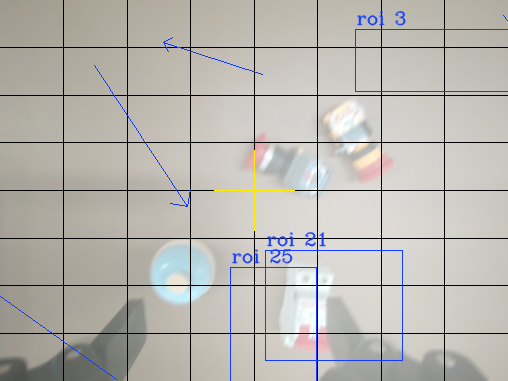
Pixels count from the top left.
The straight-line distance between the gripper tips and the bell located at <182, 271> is 13.5 centimetres.
